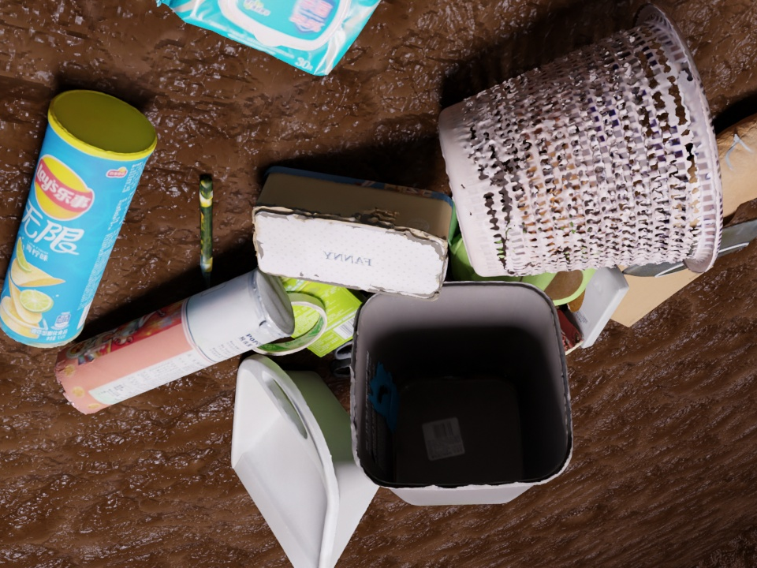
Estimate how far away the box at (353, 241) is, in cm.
63.2
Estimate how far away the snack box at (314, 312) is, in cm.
76.3
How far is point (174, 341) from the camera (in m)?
0.64
